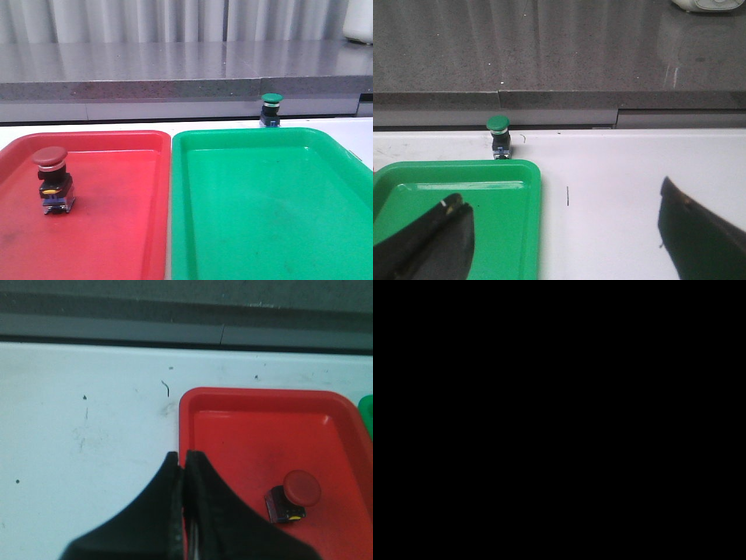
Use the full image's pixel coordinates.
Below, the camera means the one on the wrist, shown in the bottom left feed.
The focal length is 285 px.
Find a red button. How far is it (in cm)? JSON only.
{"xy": [294, 494], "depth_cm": 28.6}
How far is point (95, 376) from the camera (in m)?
0.468
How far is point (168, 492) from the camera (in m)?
0.086
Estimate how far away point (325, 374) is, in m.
0.507
